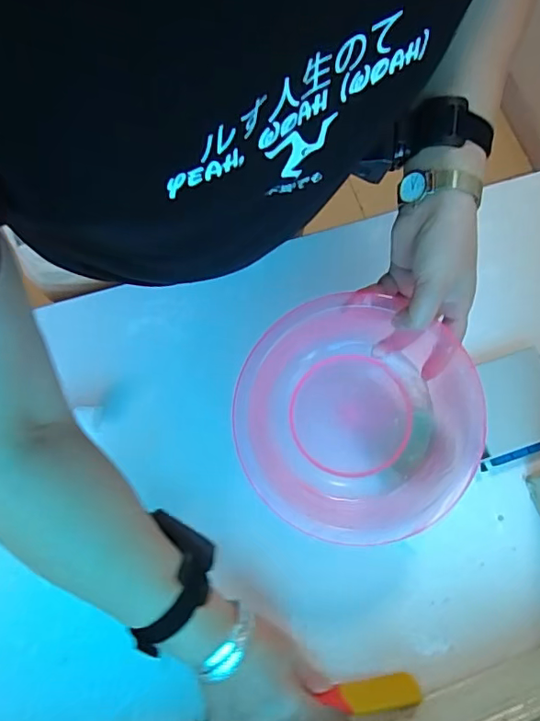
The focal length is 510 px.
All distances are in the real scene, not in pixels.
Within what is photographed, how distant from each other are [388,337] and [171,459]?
0.259 meters

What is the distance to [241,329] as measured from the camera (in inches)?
23.28

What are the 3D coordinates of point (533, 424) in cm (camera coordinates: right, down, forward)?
(28.4, 6.9, 55.2)

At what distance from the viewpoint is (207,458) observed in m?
0.550

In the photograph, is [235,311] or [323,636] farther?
[235,311]

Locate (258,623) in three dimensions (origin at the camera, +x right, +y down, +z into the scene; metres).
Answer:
(-0.010, 0.218, 0.424)

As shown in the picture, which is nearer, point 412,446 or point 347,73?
point 347,73

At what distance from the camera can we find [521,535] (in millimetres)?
534

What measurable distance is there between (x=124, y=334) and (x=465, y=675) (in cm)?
49.4

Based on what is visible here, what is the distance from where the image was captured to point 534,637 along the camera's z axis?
51.0 centimetres

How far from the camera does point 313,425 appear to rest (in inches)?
19.00

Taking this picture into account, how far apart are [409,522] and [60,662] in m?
0.355

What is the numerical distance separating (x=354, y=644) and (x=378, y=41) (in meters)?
0.501

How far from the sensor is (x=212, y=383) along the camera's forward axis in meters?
0.577

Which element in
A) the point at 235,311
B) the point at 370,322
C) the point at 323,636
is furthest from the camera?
the point at 235,311

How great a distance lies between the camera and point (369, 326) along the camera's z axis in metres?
0.457

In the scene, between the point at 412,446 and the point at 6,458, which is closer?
the point at 6,458

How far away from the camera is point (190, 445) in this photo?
0.552 m

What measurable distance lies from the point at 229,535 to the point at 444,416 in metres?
0.250

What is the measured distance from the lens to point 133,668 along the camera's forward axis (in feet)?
1.580

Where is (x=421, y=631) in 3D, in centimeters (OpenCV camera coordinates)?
(15.0, 26.9, 50.8)

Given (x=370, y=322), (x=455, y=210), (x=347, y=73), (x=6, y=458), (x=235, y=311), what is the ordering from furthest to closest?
(x=235, y=311) → (x=370, y=322) → (x=455, y=210) → (x=6, y=458) → (x=347, y=73)

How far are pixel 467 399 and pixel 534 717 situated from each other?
263mm
